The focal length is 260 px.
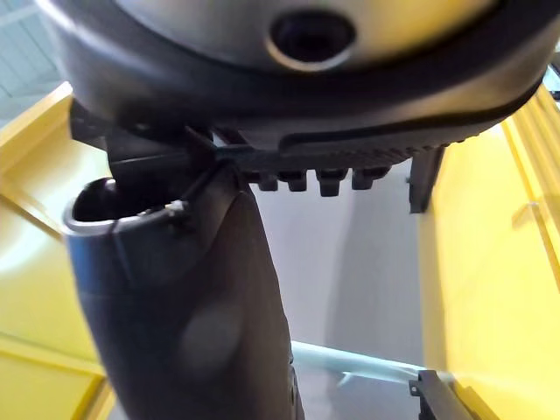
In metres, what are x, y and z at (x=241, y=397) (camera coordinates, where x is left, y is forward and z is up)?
(0.011, 0.067, -0.046)

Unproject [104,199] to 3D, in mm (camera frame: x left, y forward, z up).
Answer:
(44, 63, 4)

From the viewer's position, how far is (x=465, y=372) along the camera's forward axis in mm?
241

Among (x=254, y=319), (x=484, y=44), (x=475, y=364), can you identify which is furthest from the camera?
(x=475, y=364)

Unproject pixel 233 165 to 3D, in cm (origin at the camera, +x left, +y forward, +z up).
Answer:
(1.4, 7.2, 1.3)

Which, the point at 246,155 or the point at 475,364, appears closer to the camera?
the point at 246,155

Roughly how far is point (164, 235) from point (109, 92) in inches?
1.34

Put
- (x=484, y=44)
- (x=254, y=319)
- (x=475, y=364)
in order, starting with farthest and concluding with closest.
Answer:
(x=475, y=364)
(x=254, y=319)
(x=484, y=44)

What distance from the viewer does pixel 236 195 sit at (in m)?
0.071

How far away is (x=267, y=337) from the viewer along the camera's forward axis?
73 mm

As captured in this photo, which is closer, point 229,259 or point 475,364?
point 229,259

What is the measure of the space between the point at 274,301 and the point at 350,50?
6.7cm

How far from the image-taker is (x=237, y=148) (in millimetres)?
71

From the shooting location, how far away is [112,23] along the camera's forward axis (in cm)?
4.7

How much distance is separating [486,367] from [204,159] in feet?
0.875

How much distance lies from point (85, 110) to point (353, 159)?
69mm

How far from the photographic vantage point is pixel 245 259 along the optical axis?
0.067m

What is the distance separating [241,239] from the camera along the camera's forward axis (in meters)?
0.068

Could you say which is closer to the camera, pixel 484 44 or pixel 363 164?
pixel 484 44

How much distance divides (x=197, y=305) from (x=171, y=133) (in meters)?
0.039

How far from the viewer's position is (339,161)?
0.075 m

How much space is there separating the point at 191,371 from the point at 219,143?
0.054 metres

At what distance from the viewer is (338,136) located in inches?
2.39
